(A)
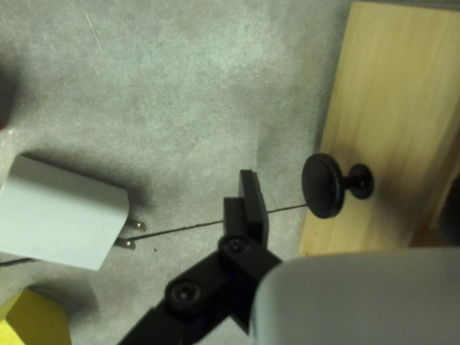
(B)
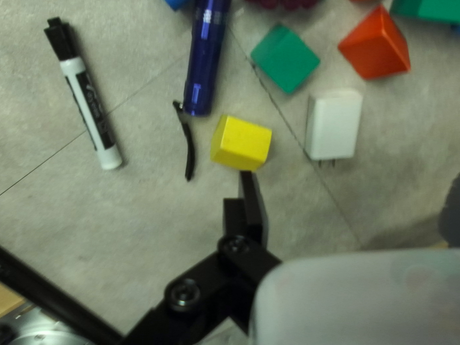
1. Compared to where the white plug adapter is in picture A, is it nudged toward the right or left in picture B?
Right.
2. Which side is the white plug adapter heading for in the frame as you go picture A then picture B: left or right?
Right.
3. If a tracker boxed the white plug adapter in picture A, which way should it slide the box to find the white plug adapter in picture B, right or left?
Right.
